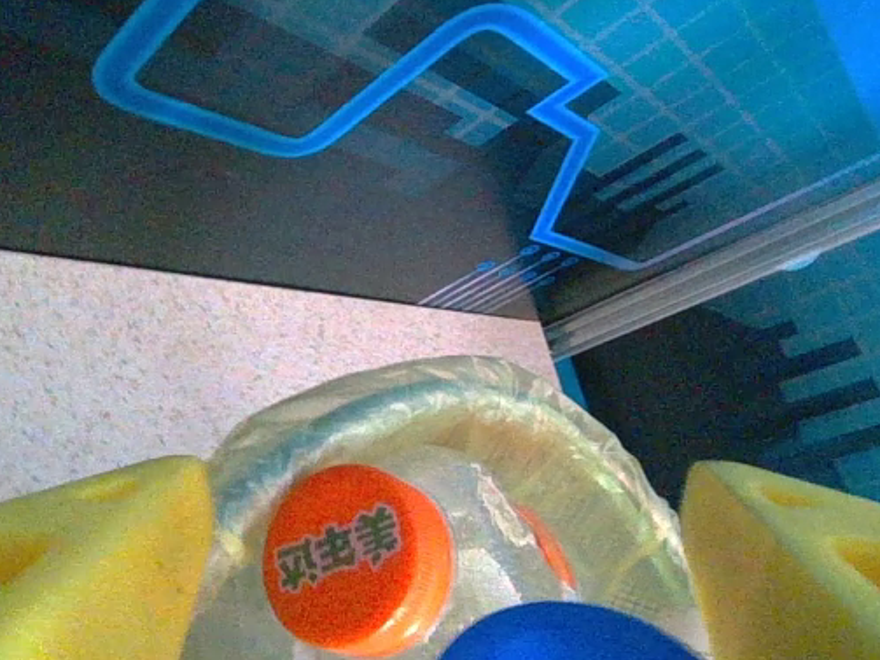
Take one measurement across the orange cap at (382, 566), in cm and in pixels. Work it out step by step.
Actual span ≈ 3.3 cm
Opposite edges: (266, 537), (449, 583)
Apparent span = sqrt((449 - 266)^2 + (583 - 537)^2) = 189 px
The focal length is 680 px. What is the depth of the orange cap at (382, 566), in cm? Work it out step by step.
Distance from the camera = focal length * actual span / apparent span = 680 * 3.3 / 189 = 11.9 cm
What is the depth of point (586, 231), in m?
0.607
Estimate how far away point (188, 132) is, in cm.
33.9
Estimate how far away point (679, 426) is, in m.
0.781
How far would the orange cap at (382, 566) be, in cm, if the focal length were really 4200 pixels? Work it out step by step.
Distance from the camera = focal length * actual span / apparent span = 4200 * 3.3 / 189 = 73.3 cm
